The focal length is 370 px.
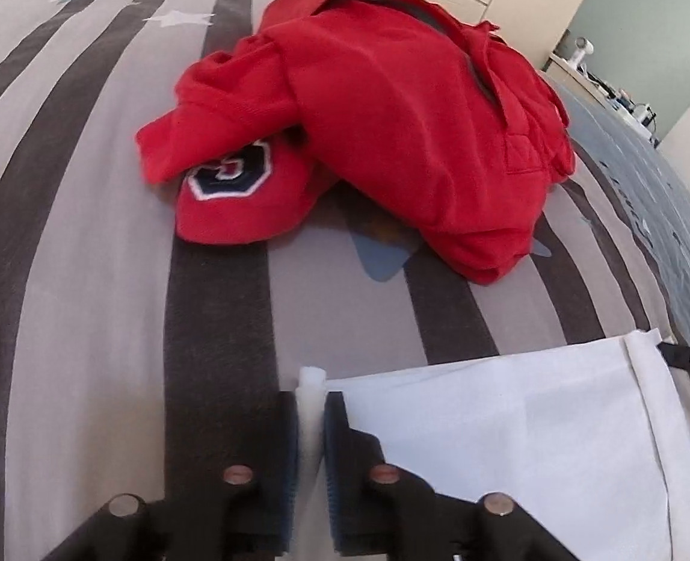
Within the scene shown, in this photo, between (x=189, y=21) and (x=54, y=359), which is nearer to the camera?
(x=54, y=359)

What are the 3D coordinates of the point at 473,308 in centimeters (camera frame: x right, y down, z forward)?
(6.1, 1.3, 16.9)

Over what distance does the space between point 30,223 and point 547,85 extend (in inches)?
12.63

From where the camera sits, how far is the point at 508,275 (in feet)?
0.63

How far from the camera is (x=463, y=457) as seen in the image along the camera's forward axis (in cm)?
12.6

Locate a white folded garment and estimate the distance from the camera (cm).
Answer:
[530, 434], 14.0 cm

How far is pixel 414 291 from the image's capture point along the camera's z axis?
6.41 inches

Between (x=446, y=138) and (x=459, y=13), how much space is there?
4.280 ft

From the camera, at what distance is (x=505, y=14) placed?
1.02 m

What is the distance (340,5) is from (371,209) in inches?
4.72

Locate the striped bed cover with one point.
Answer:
[79,271]

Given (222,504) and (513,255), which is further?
(513,255)

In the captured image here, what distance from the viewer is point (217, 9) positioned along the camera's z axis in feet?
0.96

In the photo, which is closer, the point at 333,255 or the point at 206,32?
the point at 333,255

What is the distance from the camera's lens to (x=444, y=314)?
0.530 feet

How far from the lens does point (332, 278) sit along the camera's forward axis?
153 mm

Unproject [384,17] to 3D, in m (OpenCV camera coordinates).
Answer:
(0.024, -0.138, 0.159)

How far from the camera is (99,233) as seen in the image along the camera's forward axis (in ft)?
0.42

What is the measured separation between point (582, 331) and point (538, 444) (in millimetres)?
86
